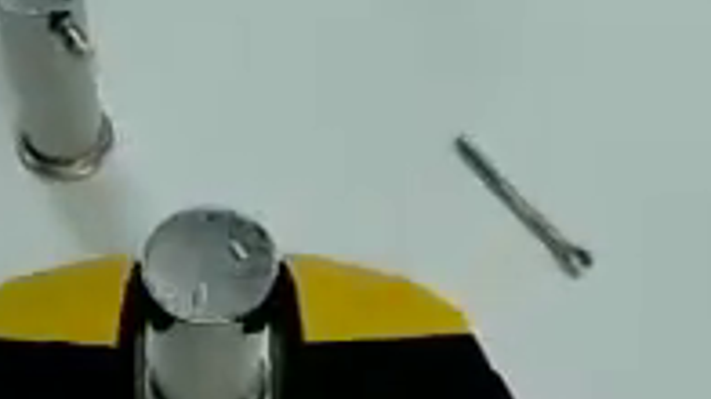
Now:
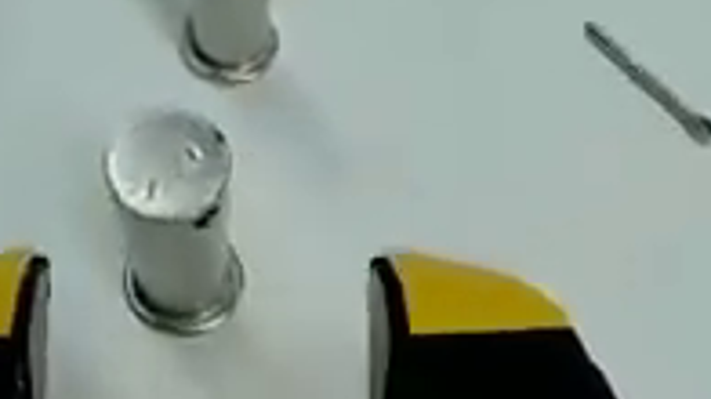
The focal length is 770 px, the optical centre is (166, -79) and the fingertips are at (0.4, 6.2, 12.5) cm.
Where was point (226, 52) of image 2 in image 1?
[55, 148]
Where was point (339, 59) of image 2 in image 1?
[178, 159]
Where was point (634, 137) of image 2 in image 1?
[500, 263]
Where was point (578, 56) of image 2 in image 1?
[446, 170]
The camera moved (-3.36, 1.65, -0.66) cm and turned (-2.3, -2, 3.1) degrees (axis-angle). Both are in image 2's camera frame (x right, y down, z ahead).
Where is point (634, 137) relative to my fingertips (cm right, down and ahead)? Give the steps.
In image 1: (500, 263)
Lens distortion: too large to triangulate
Depth ≈ 17.4 cm
Right of the camera ≈ 12.6 cm
Down from the camera ≈ 5.8 cm
From the fingertips = (right, down, depth) - fingertips = (12.6, 5.8, 17.4) - (0.4, 6.2, 12.5) = (12.2, -0.4, 4.9) cm
Would the fingertips close on that exact spot? no
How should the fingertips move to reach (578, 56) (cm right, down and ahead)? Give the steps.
In image 1: (446, 170)
Lens distortion: too large to triangulate
Depth ≈ 19.4 cm
Right of the camera ≈ 11.7 cm
Down from the camera ≈ 3.8 cm
From the fingertips = (right, down, depth) - fingertips = (11.7, 3.8, 19.4) - (0.4, 6.2, 12.5) = (11.3, -2.4, 6.9) cm
Would the fingertips close on that exact spot? no
